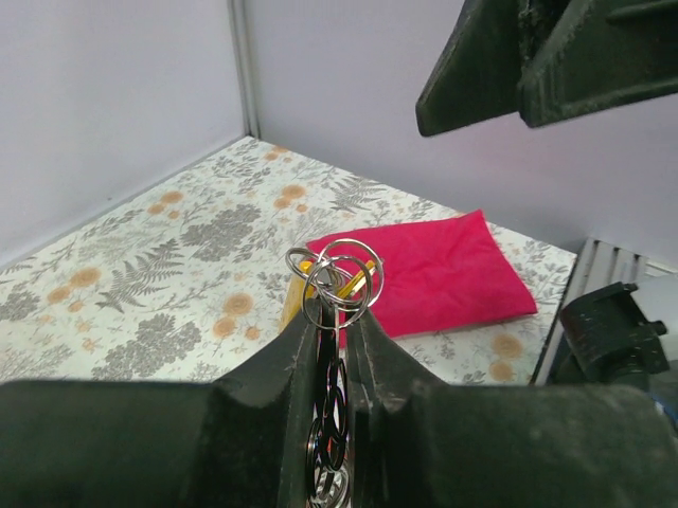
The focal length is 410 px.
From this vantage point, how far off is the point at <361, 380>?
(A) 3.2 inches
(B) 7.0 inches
A
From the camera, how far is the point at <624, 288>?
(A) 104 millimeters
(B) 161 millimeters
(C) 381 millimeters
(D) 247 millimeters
C
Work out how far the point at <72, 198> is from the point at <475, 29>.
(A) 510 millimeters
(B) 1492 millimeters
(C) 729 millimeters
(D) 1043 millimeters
C
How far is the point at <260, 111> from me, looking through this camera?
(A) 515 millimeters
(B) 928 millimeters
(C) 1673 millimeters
B
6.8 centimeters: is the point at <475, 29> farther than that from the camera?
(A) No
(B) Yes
B
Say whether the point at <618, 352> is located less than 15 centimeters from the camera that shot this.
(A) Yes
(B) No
B
